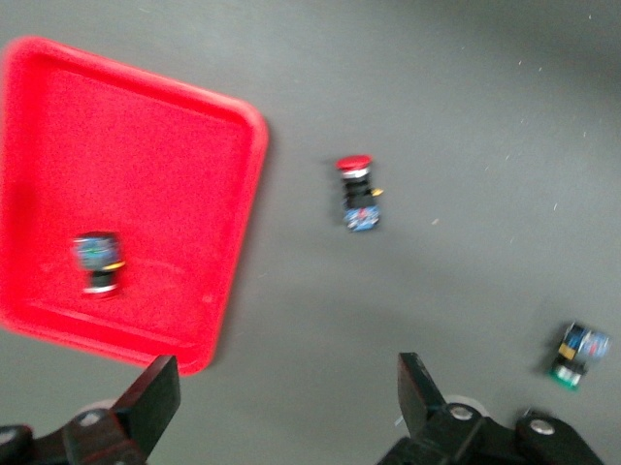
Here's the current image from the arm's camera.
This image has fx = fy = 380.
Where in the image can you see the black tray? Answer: Not visible
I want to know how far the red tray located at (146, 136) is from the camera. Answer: 15.9 in
